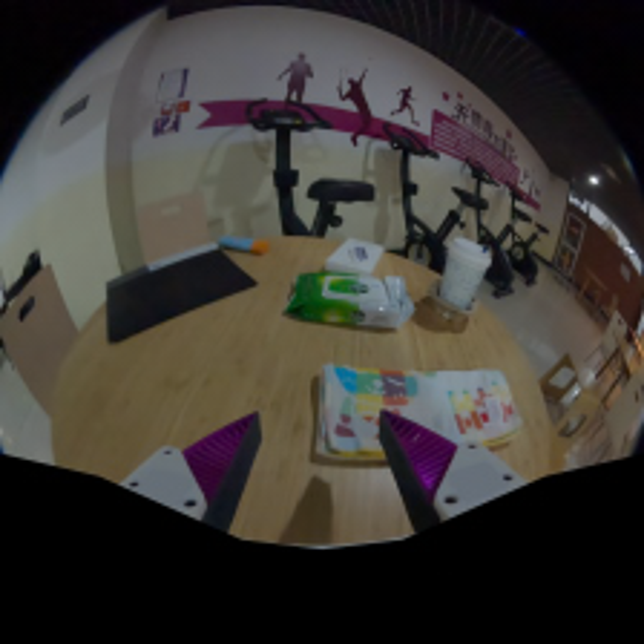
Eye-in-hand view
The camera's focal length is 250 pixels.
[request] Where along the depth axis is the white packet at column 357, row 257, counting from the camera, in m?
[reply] Approximately 0.590 meters
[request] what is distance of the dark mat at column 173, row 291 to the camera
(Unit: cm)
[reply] Approximately 44.0 centimeters
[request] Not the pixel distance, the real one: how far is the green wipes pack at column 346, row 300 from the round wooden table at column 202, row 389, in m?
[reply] Approximately 0.259 meters
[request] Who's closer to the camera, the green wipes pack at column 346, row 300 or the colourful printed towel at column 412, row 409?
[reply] The colourful printed towel
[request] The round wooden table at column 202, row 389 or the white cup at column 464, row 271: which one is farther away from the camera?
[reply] The white cup
